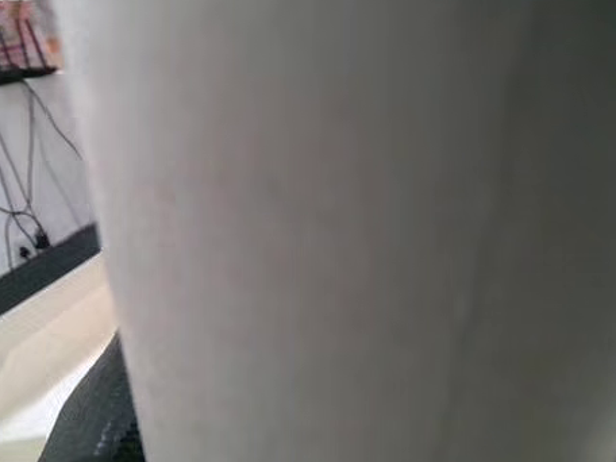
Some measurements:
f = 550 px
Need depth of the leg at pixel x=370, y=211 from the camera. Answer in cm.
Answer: Approximately 4.7 cm.
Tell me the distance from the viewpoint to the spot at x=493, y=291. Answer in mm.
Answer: The camera is 49 mm from the spot at x=493, y=291.
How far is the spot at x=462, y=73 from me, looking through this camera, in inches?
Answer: Its depth is about 1.7 in.
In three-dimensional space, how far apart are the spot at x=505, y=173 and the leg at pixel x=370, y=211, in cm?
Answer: 1.1 cm
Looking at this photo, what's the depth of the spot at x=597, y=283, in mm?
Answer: Roughly 50 mm from the viewpoint.
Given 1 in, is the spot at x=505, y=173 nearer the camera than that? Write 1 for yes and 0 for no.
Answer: 0
